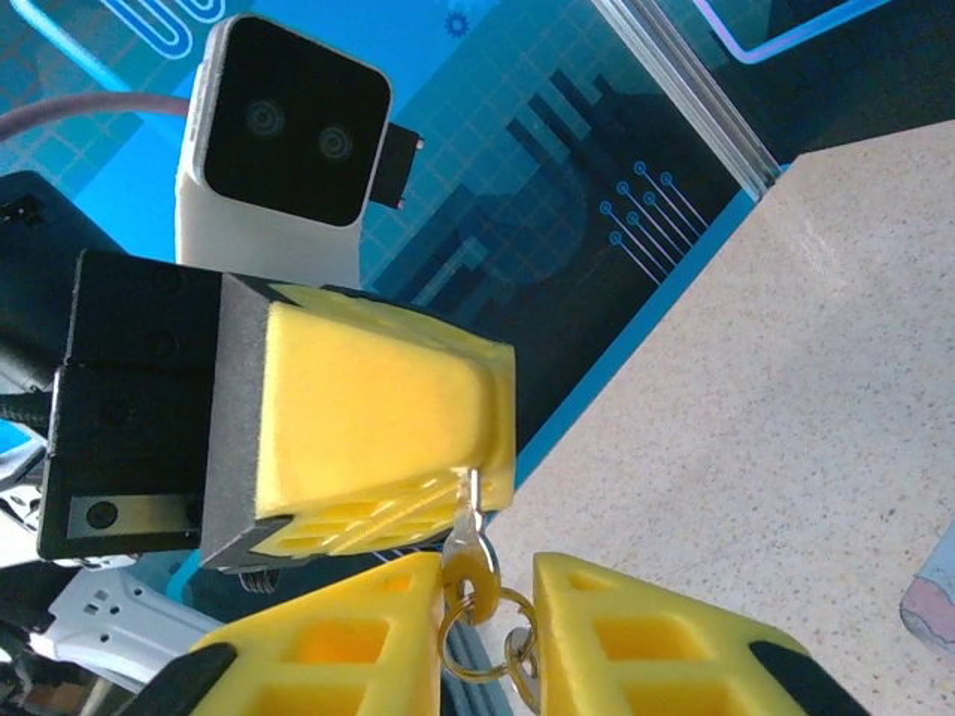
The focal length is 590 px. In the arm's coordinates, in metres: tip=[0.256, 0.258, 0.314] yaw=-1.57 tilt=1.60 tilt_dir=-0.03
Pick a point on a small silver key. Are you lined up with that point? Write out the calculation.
Small silver key: pixel (475, 555)
Spot straight below the gripper: (488, 580)
Error right in the picture: about 0.004 m
Error up in the picture: about -0.002 m
Picture right, in the arm's axes = (cos(yaw), sin(yaw)) = (cos(-1.57), sin(-1.57)) = (0.001, -1.000)
Picture up, in the arm's axes = (-sin(yaw), cos(yaw)) = (1.000, 0.001)
Move = error right * picture right + error up * picture up = 0.004 * (0.001, -1.000) + (-0.002) * (1.000, 0.001) = (-0.002, -0.004) m
New position = tip + move = (0.256, 0.258) + (-0.002, -0.004) = (0.254, 0.254) m
Length of the move = sqrt((-0.002)^2 + (-0.004)^2) = 0.004 m
Lined up (within 0.02 m)? 0.004 < 0.02, so yes
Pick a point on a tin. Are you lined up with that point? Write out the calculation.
Tin: pixel (933, 597)
Spot straight below the gripper: (488, 580)
Error right in the picture: about 0.052 m
Error up in the picture: about 0.120 m, ignoring height (the point only appears below the landing spot because of the viewpoint)
Picture right, in the arm's axes = (cos(yaw), sin(yaw)) = (cos(-1.57), sin(-1.57)) = (0.001, -1.000)
Picture up, in the arm's axes = (-sin(yaw), cos(yaw)) = (1.000, 0.001)
Move = error right * picture right + error up * picture up = 0.052 * (0.001, -1.000) + 0.120 * (1.000, 0.001) = (0.120, -0.052) m
New position = tip + move = (0.256, 0.258) + (0.120, -0.052) = (0.376, 0.206) m
Length of the move = sqrt(0.120^2 + (-0.052)^2) = 0.131 m
Lined up (within 0.02 m)? 0.131 >= 0.02, so no
